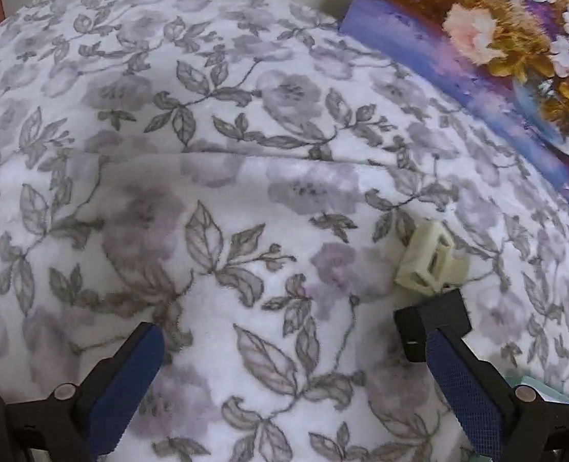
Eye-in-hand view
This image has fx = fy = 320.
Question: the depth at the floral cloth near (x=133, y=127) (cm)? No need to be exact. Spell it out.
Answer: twenty-three centimetres

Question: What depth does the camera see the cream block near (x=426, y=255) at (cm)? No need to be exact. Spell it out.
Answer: twenty-one centimetres

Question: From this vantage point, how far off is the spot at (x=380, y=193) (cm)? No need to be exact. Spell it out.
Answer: twenty-six centimetres

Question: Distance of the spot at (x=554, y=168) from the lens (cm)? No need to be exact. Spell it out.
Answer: thirty-two centimetres

